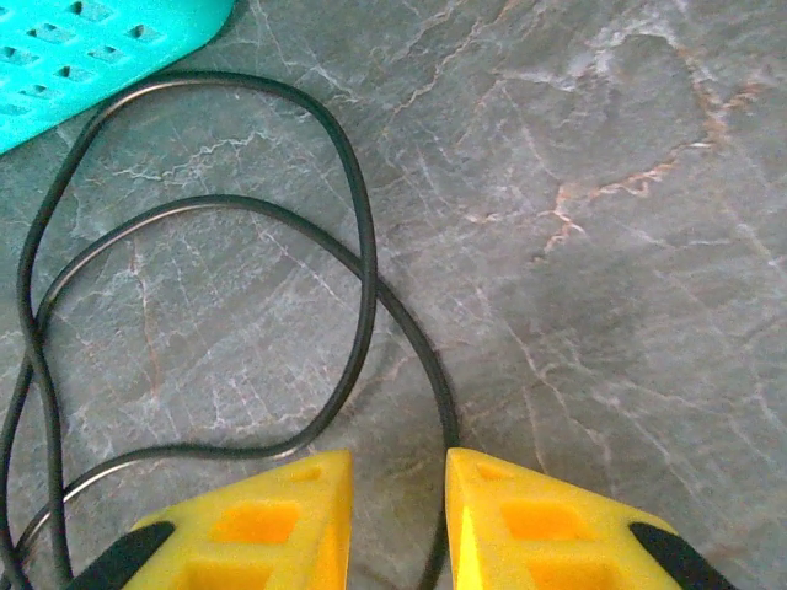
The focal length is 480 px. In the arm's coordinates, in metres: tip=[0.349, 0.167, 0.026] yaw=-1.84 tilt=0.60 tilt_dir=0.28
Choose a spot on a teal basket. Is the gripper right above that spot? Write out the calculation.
Teal basket: pixel (69, 54)
Where the gripper would land: (417, 456)
Offset right in the image ≈ -0.068 m
Offset up in the image ≈ 0.086 m
Image right, in the arm's axes = (cos(yaw), sin(yaw)) = (cos(-1.84), sin(-1.84)) = (-0.266, -0.964)
Image up, in the arm's axes = (-sin(yaw), cos(yaw)) = (0.964, -0.266)
Move = offset right × image right + offset up × image up = -0.068 × (-0.266, -0.964) + 0.086 × (0.964, -0.266) = (0.101, 0.043) m
Target = tip + move = (0.349, 0.167) + (0.101, 0.043) = (0.450, 0.210) m
Distance to move = √(0.101² + 0.043²) = 0.110 m
Lined up (within 0.02 m)? 0.110 ≥ 0.02, so no
